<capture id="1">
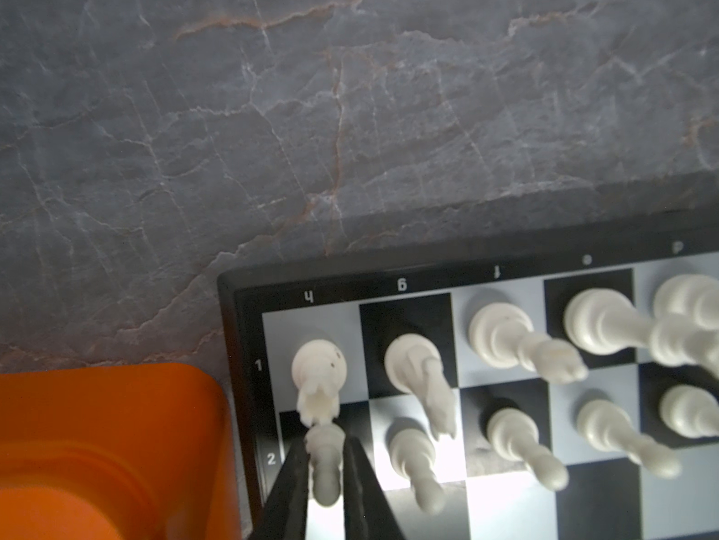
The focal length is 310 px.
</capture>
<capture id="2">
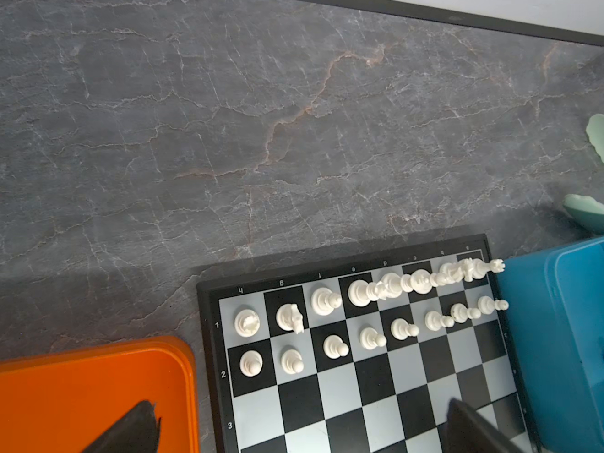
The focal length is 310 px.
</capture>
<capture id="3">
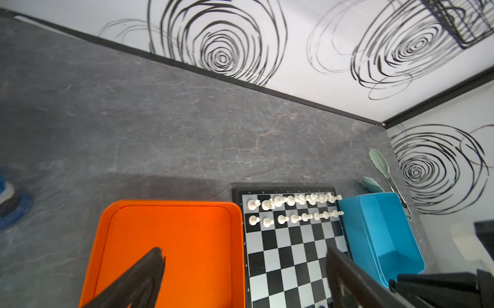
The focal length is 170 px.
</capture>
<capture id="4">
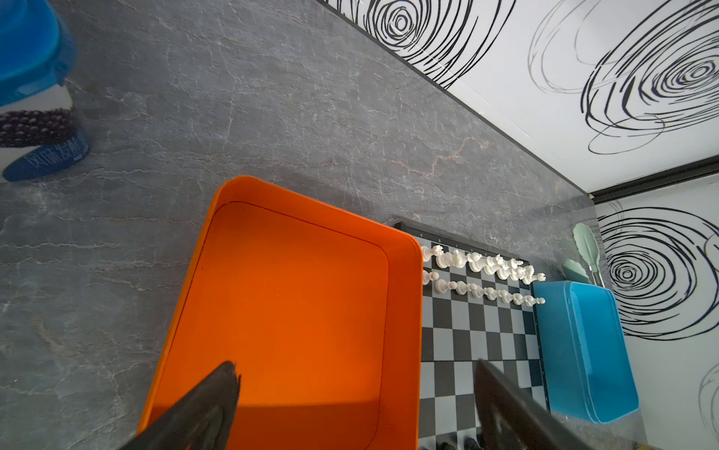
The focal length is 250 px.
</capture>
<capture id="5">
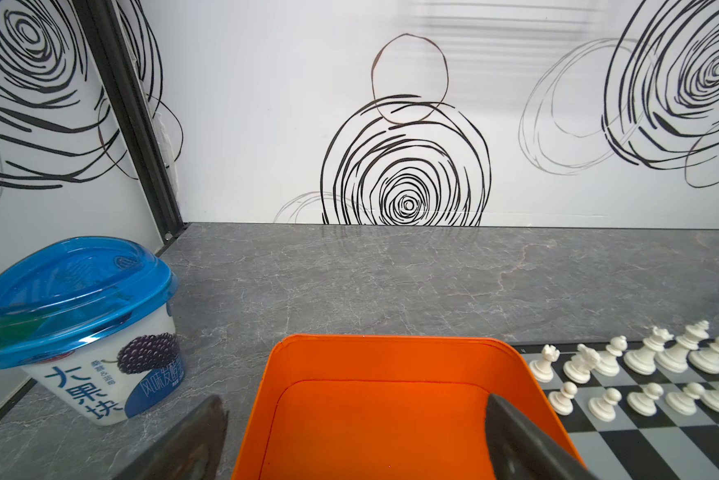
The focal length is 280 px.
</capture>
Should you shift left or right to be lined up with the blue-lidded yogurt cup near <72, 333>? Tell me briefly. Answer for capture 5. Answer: My answer: left.
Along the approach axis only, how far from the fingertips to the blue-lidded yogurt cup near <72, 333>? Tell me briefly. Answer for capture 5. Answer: Approximately 5.7 centimeters.
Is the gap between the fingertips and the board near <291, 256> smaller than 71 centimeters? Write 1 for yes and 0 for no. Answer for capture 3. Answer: 1
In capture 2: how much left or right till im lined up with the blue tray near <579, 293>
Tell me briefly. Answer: Close to 32.3 centimeters right.
